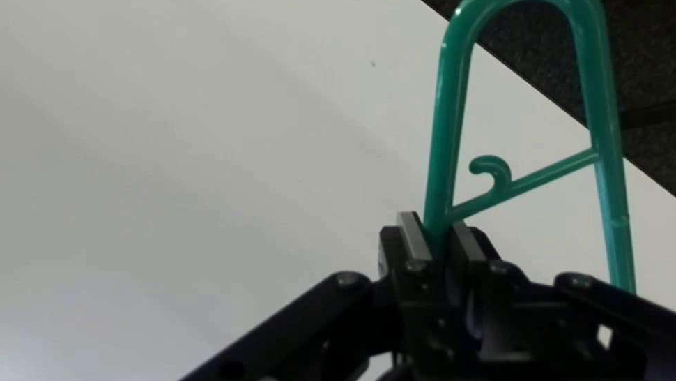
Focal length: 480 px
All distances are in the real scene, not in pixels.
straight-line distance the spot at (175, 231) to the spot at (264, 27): 6 inches
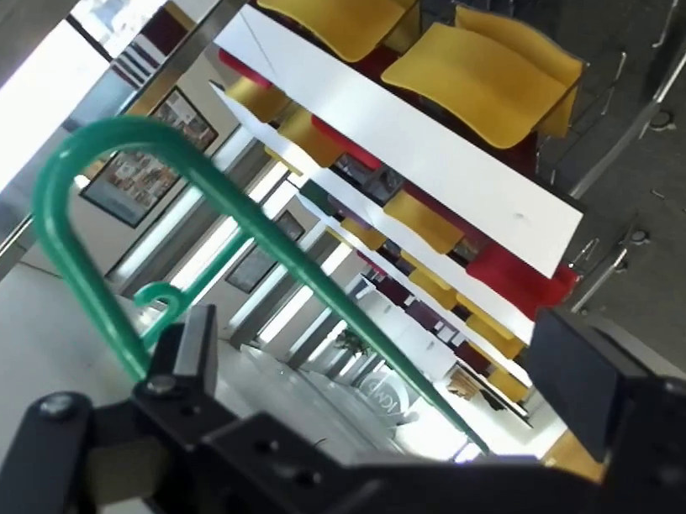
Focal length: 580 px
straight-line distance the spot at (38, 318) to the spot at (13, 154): 52 inches
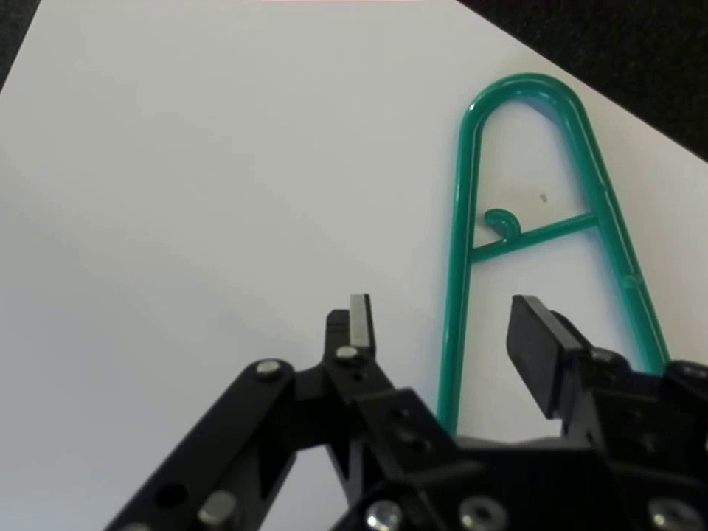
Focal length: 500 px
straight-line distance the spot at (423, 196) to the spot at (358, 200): 1 inch
